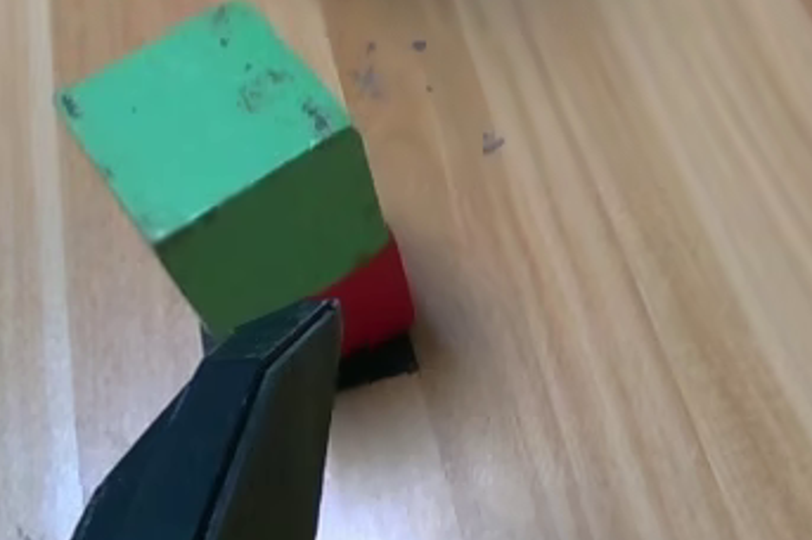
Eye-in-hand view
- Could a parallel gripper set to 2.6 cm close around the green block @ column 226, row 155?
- no
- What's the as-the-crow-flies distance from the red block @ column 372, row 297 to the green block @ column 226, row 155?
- I'd say 5.5 cm.
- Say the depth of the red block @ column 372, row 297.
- Estimated at 20.2 cm.
